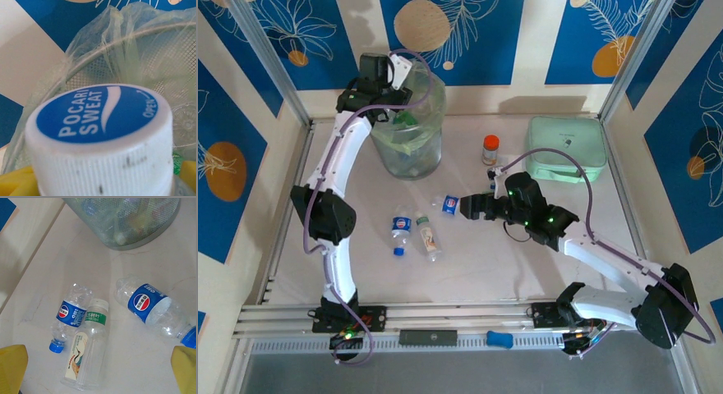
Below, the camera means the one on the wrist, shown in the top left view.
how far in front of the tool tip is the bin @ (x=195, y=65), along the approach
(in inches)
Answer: The forward distance from the fingertips along the tool axis to the bin @ (x=195, y=65) is 4.4 inches.
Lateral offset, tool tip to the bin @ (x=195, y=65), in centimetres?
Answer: Compared with the fingertips, the bin @ (x=195, y=65) sits off to the side by 7.3 centimetres right.
